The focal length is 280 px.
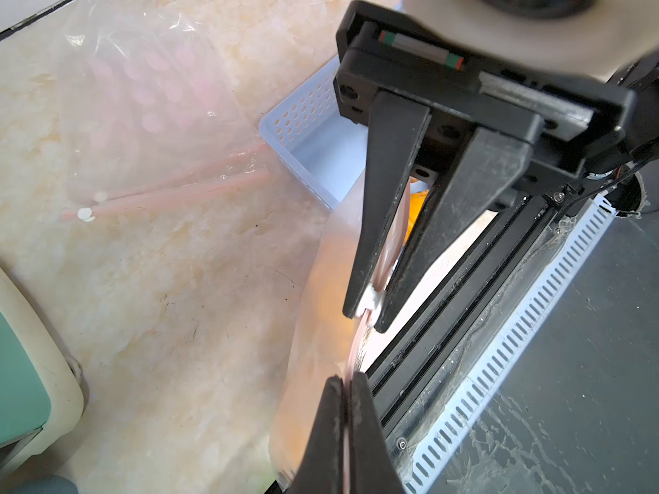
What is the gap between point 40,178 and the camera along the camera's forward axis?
0.39 m

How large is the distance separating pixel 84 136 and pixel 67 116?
0.135ft

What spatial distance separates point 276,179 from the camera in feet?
1.31

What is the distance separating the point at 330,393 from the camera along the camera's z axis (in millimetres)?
84

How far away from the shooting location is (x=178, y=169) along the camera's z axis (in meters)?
0.40

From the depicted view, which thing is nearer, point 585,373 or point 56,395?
point 56,395

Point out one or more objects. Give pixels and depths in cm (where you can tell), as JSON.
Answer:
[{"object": "white slider", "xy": [370, 299], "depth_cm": 11.2}, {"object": "pink zip strip", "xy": [356, 342]}]

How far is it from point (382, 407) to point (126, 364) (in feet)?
1.02

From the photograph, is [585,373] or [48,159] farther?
[48,159]

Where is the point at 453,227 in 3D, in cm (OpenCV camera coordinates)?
(4.4, -0.7, 9.6)

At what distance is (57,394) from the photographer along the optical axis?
1.010ft

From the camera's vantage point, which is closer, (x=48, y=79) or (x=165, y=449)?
(x=165, y=449)

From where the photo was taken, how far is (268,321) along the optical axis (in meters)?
0.36

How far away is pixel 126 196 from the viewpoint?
1.265ft

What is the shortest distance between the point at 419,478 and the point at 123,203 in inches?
19.39

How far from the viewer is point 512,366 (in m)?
0.35

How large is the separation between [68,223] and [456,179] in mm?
477

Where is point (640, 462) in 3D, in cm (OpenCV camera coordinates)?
(38.7, 25.1, 33.4)
